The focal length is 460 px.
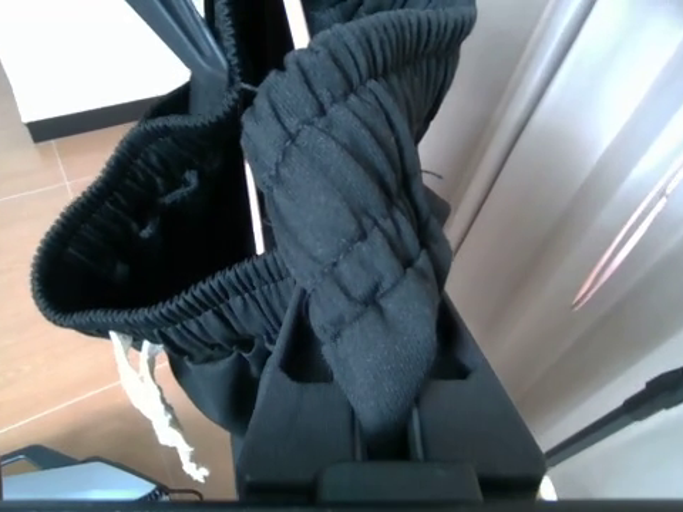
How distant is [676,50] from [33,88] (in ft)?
6.107

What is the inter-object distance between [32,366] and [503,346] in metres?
1.224

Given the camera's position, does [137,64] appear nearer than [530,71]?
No

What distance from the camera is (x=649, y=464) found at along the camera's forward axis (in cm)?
93.7

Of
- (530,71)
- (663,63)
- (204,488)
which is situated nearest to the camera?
(663,63)

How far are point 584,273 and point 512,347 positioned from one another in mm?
319

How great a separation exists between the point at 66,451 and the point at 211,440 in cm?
33.8

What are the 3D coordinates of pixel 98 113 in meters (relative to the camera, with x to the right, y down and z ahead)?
(-0.959, -0.566, 1.763)

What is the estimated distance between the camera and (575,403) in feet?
3.405

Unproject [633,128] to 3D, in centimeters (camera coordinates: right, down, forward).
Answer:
(45.9, -20.0, 72.6)

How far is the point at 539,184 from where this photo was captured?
919 millimetres

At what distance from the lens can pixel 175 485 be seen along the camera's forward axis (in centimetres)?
107.2

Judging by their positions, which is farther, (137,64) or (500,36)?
(137,64)

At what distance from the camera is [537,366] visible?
44.91 inches

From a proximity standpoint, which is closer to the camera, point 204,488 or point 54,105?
point 204,488

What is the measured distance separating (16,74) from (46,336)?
95.8cm

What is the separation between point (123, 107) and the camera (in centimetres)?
181.6

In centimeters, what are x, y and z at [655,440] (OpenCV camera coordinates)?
(62.1, 36.5, 91.3)

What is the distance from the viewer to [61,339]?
1214mm

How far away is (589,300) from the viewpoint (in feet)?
3.071

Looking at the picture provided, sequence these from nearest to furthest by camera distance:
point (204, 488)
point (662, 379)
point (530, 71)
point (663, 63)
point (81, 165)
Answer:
point (662, 379), point (663, 63), point (530, 71), point (204, 488), point (81, 165)

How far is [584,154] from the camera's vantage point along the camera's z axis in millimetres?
824

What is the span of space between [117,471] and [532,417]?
3.180ft
